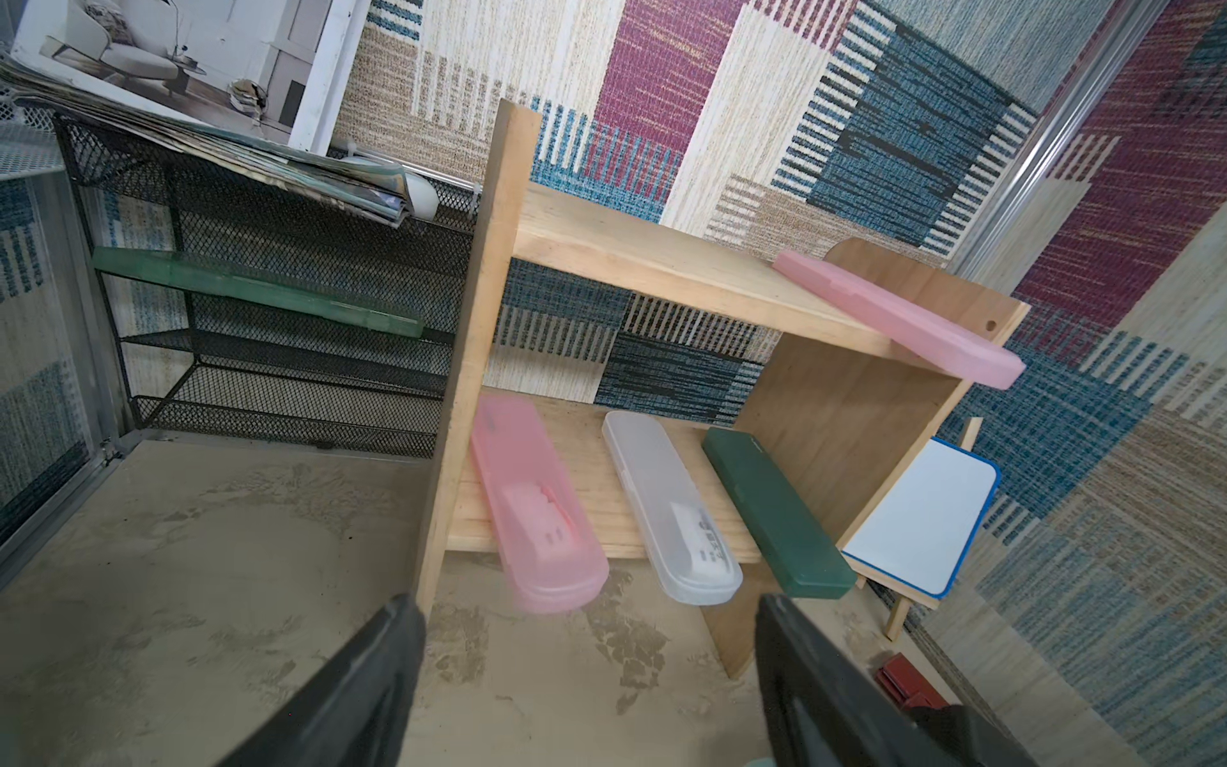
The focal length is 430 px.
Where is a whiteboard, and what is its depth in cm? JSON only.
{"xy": [914, 539], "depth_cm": 64.0}
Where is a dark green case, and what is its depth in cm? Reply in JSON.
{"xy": [807, 563], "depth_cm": 38.3}
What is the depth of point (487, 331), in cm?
23.9
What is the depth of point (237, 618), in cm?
41.8
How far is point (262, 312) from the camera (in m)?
0.548
